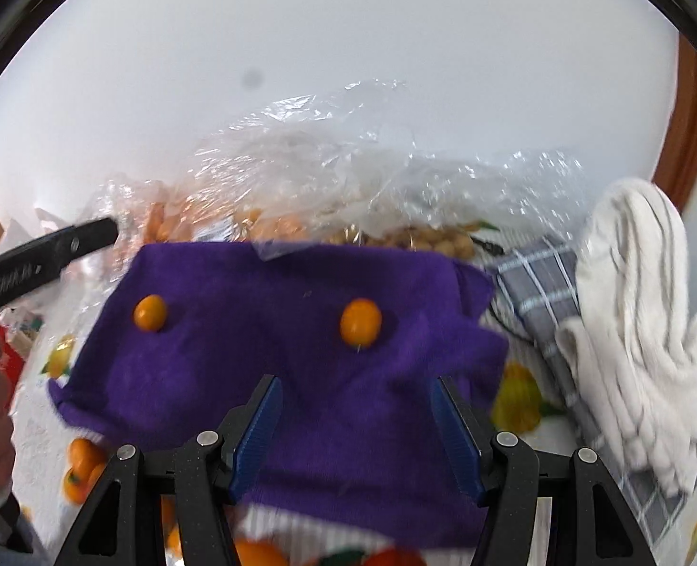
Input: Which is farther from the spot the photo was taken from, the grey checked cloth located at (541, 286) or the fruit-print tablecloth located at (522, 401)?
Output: The grey checked cloth
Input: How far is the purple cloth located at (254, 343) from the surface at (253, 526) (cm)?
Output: About 14.4 cm
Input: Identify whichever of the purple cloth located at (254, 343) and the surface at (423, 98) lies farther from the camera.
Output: The surface at (423, 98)
